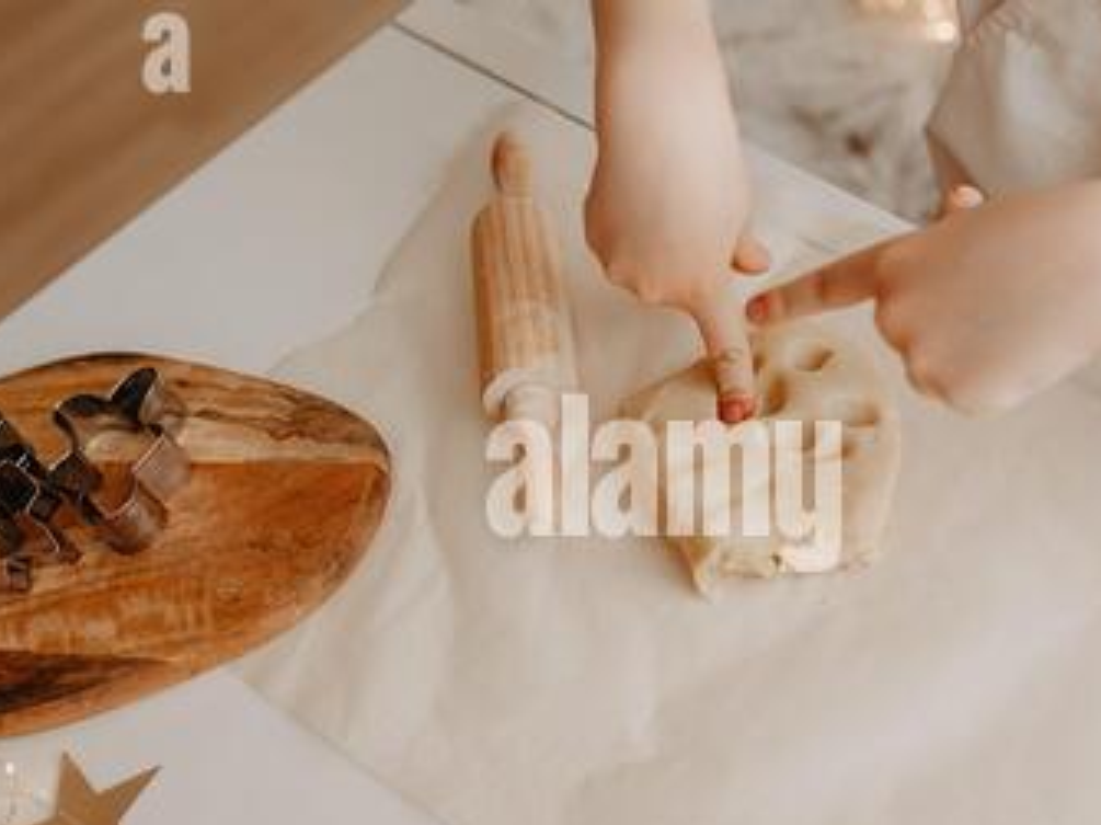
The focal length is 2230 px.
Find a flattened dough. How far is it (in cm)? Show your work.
Position in the image: (806, 399)
Endpoints: (711, 593), (836, 336)
Span in pixels = √((836 - 711)² + (593 - 336)²) = 286 px
Real span ≈ 12.3 cm
Depth = focal length × real span / span in pixels = 2230 × 12.3 / 286 = 95.9 cm
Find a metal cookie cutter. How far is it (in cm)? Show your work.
Position in the image: (123, 481)
Endpoints: (116, 550), (129, 376)
Span in pixels = √((129 - 116)² + (550 - 376)²) = 174 px
Real span ≈ 7.6 cm
Depth = focal length × real span / span in pixels = 2230 × 7.6 / 174 = 97.4 cm
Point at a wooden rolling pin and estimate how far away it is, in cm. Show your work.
Position in the image: (520, 297)
Endpoints: (504, 133), (530, 419)
Span in pixels = √((530 - 504)² + (419 - 133)²) = 287 px
Real span ≈ 12.9 cm
Depth = focal length × real span / span in pixels = 2230 × 12.9 / 287 = 100.2 cm
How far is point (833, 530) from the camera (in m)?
0.935
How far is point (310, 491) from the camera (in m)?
0.984
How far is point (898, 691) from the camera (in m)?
0.914
